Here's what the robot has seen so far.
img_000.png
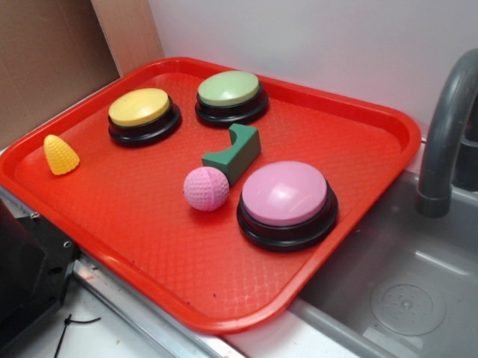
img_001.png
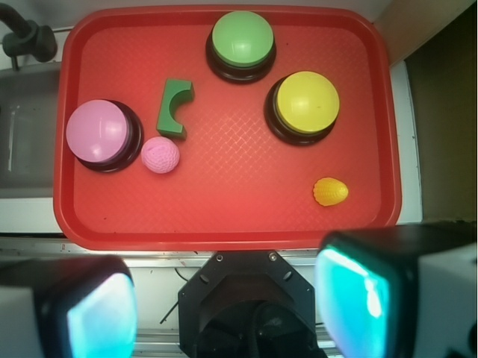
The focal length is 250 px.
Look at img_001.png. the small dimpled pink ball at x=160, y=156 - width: 4.1 cm
